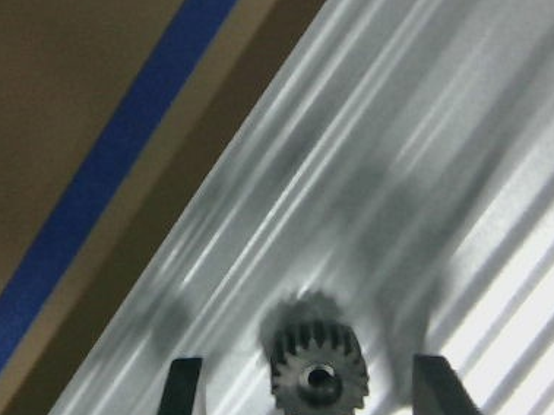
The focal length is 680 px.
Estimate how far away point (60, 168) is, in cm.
15.5
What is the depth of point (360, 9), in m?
0.143
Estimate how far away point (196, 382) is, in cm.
14.3
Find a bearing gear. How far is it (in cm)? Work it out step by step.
Pixel: (317, 363)
Opposite edges: (272, 375), (367, 375)
Apparent span = 367 - 272 = 95 px
True span: about 2.1 cm
Depth = focal length * true span / apparent span = 680 * 2.1 / 95 = 15.0 cm
